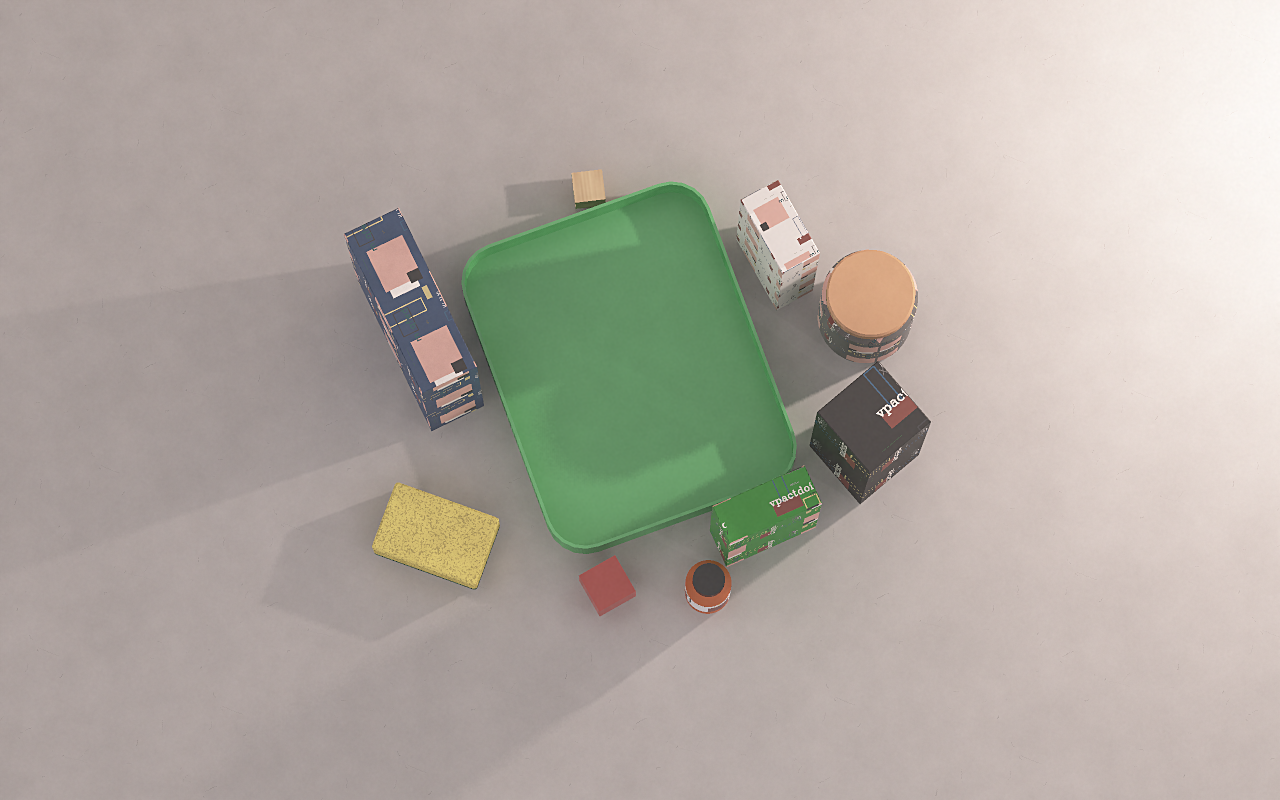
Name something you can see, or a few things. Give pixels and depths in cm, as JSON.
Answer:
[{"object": "box", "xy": [777, 244], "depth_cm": 447.3}, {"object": "bottle", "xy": [708, 586], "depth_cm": 452.1}]

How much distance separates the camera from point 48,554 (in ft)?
15.136

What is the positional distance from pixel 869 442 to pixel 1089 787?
1.359 feet

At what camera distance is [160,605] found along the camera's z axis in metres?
4.606

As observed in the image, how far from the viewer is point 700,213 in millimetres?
4664

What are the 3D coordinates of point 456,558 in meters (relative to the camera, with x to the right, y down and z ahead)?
(-0.171, 0.148, 4.574)

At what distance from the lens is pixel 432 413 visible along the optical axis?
4.543m

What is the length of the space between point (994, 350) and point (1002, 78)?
0.264 m

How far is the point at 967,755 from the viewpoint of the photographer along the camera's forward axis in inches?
180.45

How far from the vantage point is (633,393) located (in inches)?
182.52

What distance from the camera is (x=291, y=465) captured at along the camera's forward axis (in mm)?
4628

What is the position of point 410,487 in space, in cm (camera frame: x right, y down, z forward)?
(-21.4, 8.2, 458.6)

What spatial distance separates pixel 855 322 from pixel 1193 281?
35.6 cm

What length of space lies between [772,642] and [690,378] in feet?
0.859

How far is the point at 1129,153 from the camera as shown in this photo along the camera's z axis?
184.15 inches
